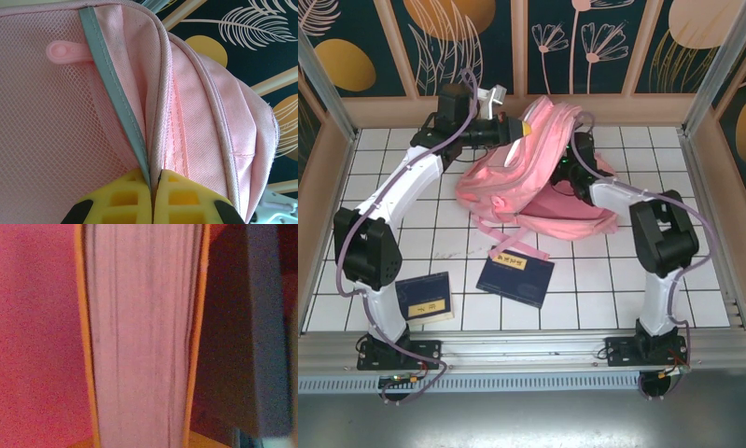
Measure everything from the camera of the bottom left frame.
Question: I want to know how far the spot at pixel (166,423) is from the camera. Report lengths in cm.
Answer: 5.3 cm.

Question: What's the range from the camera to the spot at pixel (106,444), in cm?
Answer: 5.2 cm.

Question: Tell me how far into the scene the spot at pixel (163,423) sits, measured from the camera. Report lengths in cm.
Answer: 5.3 cm.

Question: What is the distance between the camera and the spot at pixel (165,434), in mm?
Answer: 54 mm.

